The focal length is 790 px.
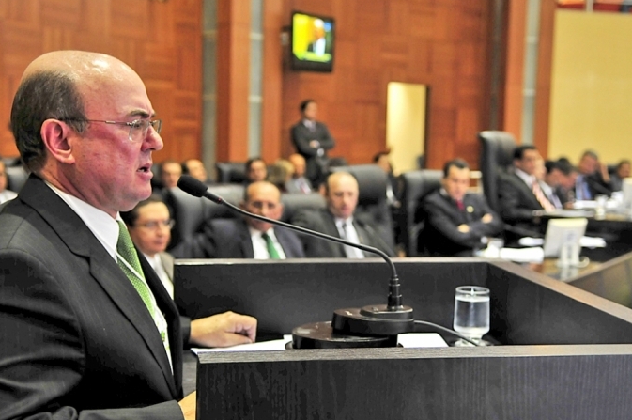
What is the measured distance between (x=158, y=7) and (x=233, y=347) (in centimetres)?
707

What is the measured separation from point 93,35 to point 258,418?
6966 mm

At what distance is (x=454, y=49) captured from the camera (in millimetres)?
10841

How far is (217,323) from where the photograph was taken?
5.06ft

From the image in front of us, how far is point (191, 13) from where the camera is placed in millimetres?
8406

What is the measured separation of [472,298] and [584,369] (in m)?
0.54

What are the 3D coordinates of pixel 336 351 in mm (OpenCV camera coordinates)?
(24, 167, 926)

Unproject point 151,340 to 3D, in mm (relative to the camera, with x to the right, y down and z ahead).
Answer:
(-231, 184, 1108)

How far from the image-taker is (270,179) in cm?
629

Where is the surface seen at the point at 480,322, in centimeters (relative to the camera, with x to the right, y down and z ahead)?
(31, 21, 146)

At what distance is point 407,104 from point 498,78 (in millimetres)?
1304

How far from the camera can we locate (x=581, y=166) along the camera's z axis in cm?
912

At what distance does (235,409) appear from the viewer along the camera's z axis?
883mm

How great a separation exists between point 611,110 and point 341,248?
8.64 m

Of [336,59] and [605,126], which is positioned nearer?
[336,59]

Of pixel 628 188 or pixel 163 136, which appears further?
pixel 163 136

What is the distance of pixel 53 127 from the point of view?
3.71 feet

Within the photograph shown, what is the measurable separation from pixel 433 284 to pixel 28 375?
2.91 feet

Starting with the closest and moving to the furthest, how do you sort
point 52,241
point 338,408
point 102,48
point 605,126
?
1. point 338,408
2. point 52,241
3. point 102,48
4. point 605,126

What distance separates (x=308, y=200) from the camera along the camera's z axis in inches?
182

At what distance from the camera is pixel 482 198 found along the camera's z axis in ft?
19.4

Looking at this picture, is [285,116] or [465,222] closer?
[465,222]

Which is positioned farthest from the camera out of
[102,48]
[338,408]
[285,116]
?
[285,116]
